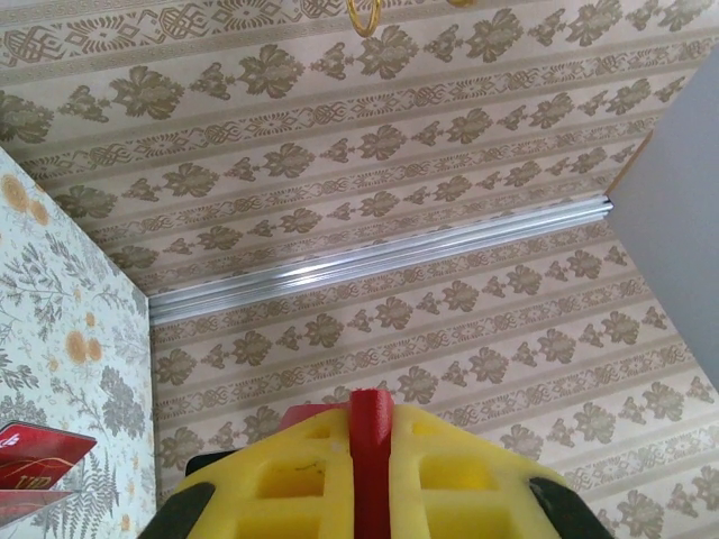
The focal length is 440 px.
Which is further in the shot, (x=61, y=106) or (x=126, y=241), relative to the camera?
(x=126, y=241)

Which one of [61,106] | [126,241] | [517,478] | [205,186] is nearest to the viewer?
[517,478]

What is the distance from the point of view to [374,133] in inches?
23.94

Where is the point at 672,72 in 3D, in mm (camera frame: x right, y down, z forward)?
(479, -307, 672)

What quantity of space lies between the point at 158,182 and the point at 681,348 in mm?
925

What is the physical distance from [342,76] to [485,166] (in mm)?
325

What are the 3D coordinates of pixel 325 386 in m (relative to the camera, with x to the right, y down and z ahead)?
(-0.066, 0.202, 0.758)

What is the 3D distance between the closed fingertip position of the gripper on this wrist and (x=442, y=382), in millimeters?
702

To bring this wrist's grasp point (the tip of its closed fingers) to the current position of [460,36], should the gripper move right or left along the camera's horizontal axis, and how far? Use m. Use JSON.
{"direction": "right", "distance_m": 0.112}

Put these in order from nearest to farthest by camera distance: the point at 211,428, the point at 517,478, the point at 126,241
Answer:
the point at 517,478
the point at 126,241
the point at 211,428

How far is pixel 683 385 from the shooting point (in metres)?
0.768

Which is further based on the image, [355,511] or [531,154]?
[531,154]

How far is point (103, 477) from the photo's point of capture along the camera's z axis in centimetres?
50.0

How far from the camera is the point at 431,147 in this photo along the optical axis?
66.4 centimetres

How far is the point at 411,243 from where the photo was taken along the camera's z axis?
0.864m

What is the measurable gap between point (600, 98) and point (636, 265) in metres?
0.385

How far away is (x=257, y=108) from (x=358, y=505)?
0.523m

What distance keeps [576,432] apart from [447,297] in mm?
317

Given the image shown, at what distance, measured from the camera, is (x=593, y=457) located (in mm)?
708

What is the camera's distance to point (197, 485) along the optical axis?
6.3 centimetres

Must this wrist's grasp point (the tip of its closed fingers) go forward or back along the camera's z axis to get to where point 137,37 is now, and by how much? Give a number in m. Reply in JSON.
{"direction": "forward", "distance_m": 0.322}

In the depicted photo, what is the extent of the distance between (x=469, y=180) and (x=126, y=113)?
52.6 cm

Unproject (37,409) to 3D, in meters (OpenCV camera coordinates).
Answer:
(-0.313, 0.133, 0.415)

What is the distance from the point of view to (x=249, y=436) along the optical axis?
0.716 metres

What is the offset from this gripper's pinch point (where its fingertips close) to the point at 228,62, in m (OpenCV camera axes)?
(-0.145, -0.256, 0.370)

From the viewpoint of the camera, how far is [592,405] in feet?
2.453
